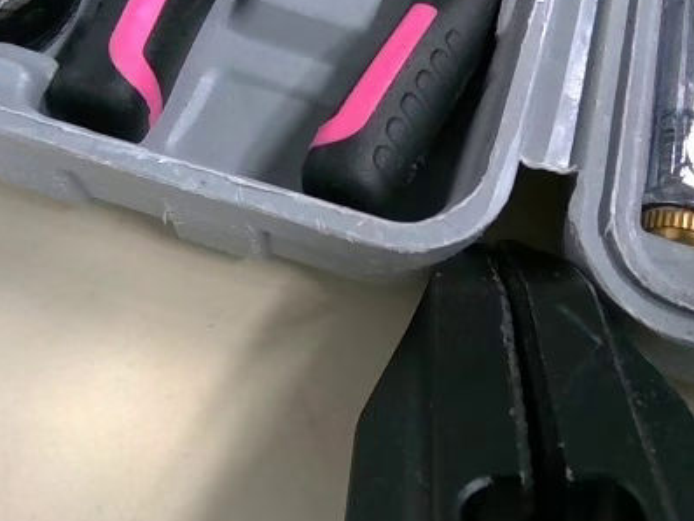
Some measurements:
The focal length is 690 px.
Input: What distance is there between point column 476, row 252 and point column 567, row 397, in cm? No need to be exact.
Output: 3 cm
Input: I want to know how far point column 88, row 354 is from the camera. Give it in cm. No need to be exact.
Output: 10 cm
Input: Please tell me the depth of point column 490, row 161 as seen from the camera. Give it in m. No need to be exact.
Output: 0.08 m
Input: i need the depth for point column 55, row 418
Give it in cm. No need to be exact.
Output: 9 cm
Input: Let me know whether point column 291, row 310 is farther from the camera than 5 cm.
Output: yes
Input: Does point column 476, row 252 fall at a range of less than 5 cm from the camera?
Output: no
